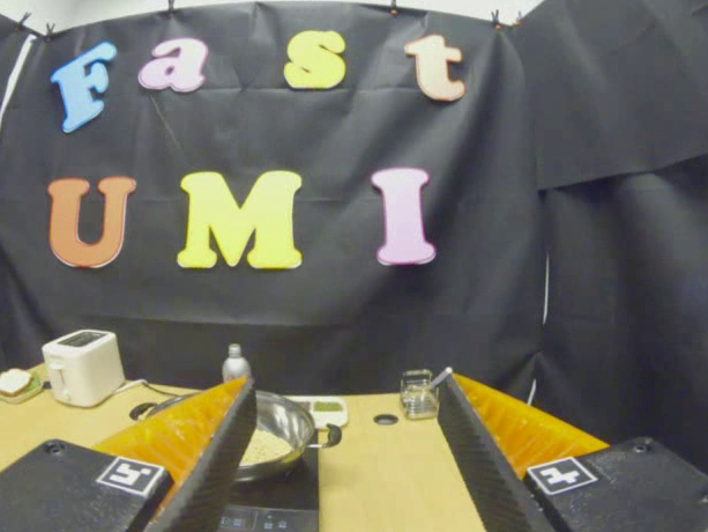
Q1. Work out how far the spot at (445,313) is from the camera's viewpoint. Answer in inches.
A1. 41.0

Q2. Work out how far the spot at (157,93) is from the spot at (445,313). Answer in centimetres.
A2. 120.0

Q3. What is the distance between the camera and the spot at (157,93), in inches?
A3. 37.8

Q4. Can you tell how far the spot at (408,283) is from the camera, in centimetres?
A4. 103.7

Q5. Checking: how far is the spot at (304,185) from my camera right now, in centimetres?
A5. 103.4

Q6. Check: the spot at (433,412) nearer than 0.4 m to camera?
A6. No.

